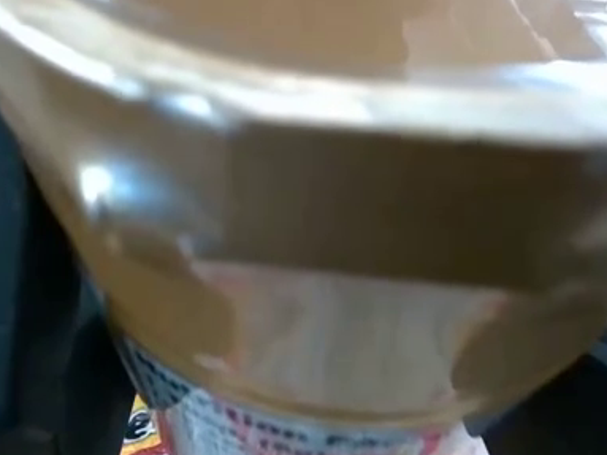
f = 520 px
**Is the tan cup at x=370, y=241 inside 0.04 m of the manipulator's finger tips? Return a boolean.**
false

